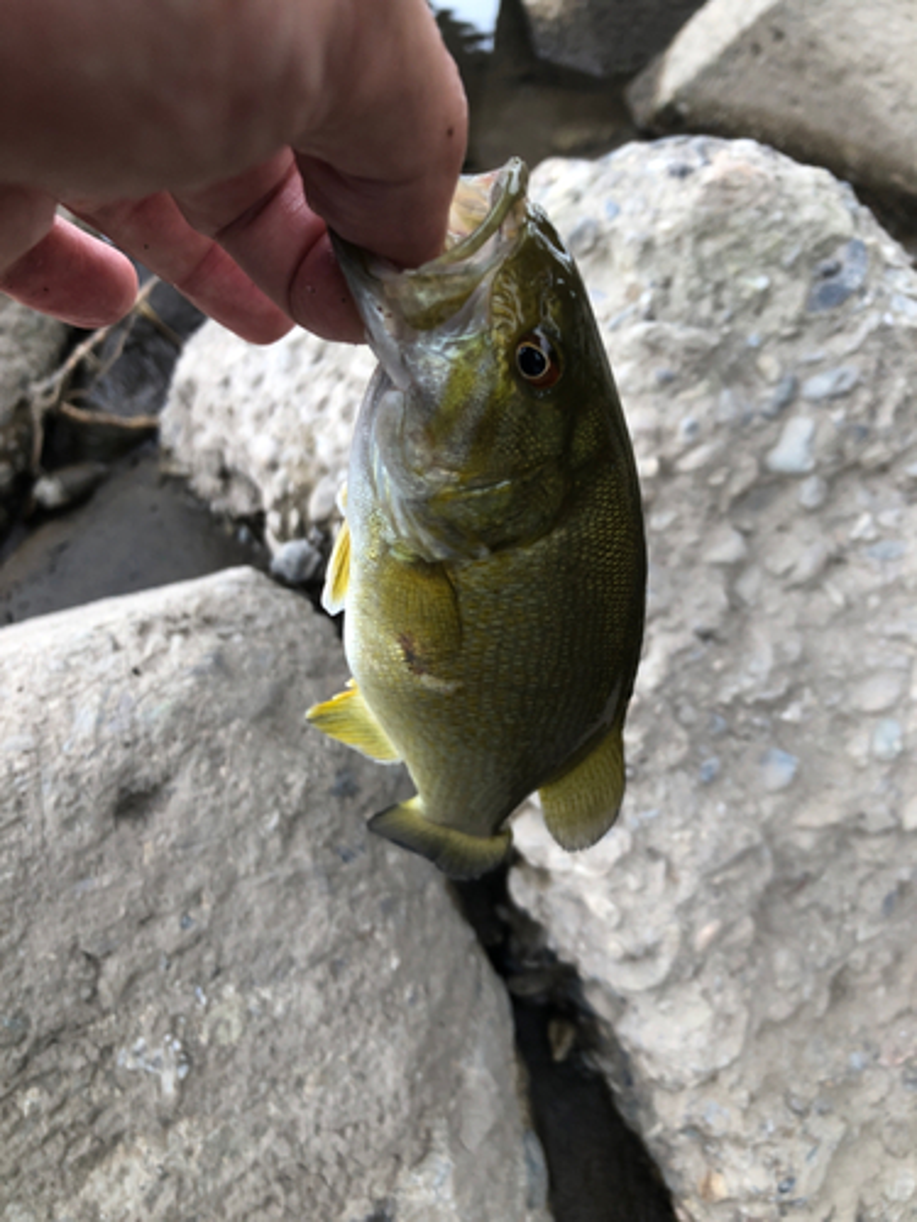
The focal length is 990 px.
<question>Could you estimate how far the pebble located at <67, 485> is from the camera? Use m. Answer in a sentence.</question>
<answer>The range from the camera to the pebble located at <67, 485> is 0.431 meters.</answer>
